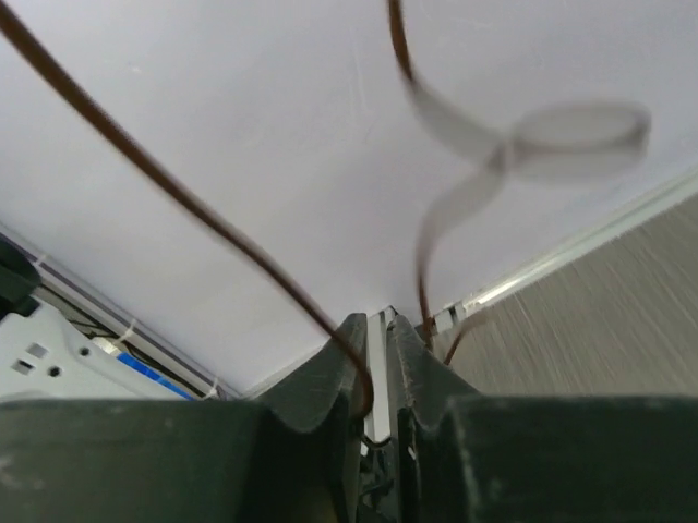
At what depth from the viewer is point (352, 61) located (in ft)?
1.553

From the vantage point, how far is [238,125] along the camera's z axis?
0.510m

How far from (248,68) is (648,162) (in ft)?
1.519

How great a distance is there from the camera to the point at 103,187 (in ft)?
1.807

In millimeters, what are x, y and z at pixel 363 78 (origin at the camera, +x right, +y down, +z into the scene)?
(16, -186, 482)

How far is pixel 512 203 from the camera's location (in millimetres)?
561

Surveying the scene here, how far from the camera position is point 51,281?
59.7cm

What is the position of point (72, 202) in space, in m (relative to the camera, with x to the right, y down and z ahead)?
(-0.314, -0.068, 0.560)

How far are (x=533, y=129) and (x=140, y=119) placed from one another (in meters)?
0.422

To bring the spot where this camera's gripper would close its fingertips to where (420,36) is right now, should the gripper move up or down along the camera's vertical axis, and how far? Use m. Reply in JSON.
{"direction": "up", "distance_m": 0.241}

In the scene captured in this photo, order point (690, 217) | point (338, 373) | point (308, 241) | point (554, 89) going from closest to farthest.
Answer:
point (338, 373)
point (690, 217)
point (554, 89)
point (308, 241)

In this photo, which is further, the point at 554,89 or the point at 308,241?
the point at 308,241

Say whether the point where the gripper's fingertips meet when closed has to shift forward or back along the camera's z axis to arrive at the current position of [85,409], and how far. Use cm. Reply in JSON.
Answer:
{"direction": "back", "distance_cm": 11.3}

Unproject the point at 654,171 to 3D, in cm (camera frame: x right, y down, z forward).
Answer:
(36.6, -10.8, 53.7)

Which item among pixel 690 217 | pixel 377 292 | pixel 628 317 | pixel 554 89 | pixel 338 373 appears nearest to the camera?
pixel 338 373

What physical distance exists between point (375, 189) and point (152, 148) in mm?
248

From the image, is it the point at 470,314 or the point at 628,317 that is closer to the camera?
the point at 628,317

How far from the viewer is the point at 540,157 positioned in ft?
1.734

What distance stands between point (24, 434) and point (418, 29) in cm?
49.3

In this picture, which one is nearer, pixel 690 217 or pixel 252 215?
pixel 690 217

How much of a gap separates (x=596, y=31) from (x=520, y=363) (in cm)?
34.0

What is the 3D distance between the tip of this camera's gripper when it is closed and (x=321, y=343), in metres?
0.554

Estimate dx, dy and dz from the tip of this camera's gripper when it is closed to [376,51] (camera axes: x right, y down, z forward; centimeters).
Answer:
(2.0, -22.8, 31.9)

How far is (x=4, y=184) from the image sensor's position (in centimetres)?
54.9

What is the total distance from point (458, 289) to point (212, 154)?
1.155 ft

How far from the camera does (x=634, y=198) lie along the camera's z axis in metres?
0.539

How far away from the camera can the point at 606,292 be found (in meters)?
0.440
